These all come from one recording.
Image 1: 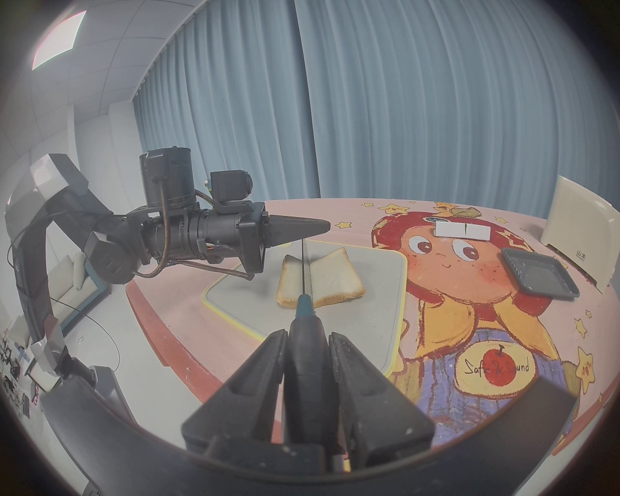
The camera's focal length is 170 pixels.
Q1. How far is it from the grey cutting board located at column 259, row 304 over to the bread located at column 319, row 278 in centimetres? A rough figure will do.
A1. 8

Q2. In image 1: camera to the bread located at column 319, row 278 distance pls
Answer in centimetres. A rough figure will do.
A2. 21

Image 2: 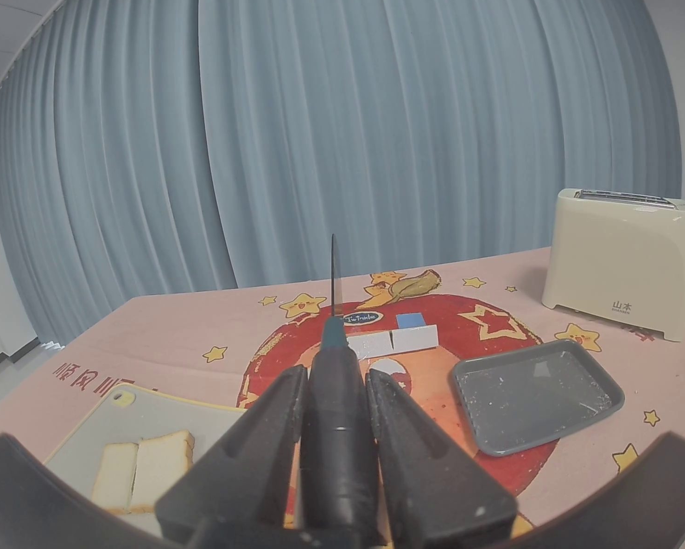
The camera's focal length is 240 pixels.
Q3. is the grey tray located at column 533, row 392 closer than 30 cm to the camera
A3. yes

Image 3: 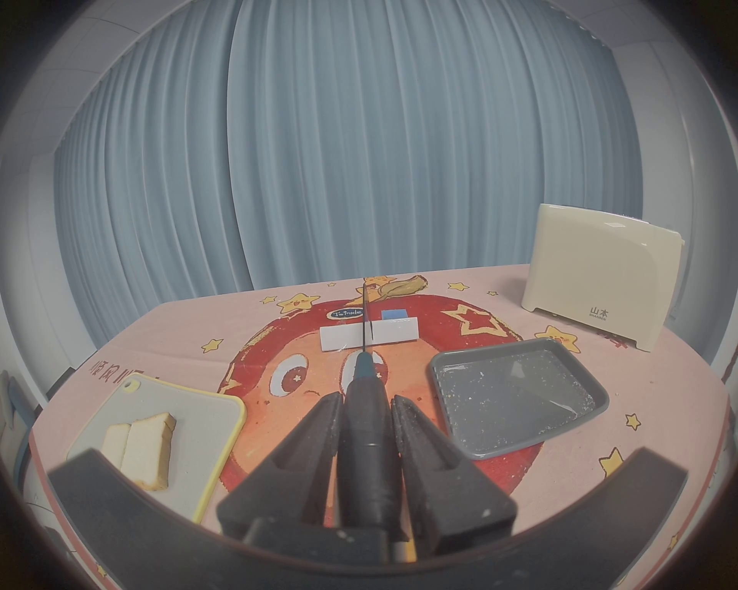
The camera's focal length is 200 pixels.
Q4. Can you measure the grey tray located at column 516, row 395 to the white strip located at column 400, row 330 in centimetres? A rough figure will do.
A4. 14

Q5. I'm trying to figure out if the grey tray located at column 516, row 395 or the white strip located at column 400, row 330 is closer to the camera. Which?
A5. grey tray

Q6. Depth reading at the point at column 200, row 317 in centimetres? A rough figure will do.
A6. 34

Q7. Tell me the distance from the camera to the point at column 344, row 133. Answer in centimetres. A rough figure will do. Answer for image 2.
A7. 83

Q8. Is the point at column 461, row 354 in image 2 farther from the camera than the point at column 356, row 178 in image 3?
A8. no

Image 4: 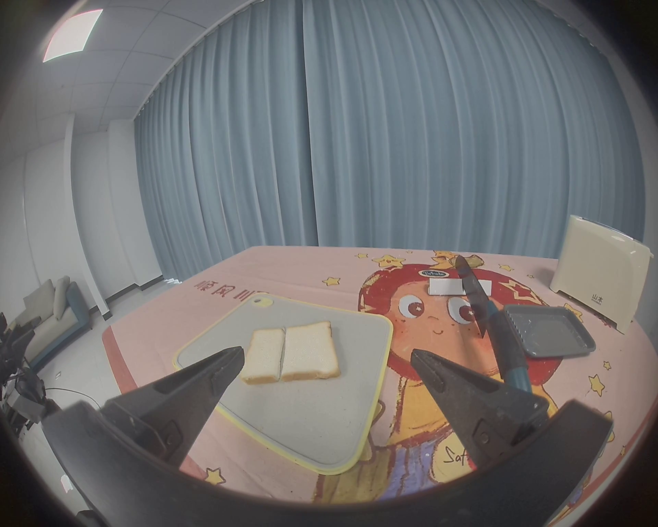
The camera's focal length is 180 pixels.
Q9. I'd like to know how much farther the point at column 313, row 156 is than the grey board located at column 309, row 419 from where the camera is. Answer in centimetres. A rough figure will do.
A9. 78

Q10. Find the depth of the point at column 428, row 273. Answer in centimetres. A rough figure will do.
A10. 36

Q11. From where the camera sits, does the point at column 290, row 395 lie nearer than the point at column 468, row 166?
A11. yes

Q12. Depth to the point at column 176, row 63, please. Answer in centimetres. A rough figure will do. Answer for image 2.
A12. 66

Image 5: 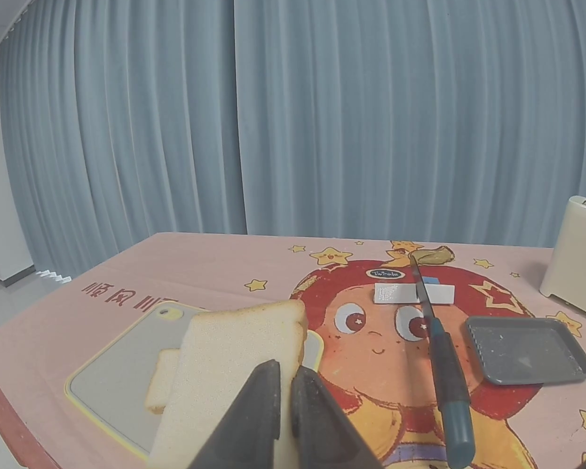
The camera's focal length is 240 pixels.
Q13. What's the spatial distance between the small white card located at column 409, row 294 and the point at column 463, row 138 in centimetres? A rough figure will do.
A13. 88

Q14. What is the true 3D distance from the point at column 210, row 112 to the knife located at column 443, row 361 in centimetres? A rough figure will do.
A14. 117

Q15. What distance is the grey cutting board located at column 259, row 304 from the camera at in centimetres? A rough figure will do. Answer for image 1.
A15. 19

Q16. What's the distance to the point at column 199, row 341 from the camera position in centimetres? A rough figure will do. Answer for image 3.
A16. 26

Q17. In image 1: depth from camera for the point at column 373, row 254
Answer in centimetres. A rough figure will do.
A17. 25

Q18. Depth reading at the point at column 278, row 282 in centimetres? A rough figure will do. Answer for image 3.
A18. 97

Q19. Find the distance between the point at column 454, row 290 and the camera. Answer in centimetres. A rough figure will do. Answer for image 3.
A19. 35

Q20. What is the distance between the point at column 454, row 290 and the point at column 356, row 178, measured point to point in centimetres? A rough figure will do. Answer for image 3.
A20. 71

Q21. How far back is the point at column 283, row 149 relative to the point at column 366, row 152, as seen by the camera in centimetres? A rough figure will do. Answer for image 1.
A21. 15

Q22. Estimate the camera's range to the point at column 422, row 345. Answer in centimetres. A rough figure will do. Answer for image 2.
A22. 28

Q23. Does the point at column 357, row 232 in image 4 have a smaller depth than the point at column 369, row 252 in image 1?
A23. no

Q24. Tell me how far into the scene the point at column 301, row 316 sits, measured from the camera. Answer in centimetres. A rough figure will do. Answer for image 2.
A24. 39

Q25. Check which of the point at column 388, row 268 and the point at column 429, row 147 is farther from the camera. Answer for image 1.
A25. point at column 429, row 147

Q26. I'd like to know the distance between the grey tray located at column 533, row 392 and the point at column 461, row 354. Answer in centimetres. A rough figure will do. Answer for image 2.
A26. 9

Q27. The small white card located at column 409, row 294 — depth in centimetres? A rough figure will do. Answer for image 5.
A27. 32

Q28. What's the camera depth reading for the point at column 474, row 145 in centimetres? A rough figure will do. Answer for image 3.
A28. 74

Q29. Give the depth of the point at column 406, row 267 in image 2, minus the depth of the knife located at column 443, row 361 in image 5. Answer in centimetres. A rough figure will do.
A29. 87

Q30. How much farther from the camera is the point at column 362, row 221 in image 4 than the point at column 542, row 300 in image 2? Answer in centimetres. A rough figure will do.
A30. 72

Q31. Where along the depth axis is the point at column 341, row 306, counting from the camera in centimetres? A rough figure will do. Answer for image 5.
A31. 33

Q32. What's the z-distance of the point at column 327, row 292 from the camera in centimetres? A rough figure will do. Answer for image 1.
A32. 18

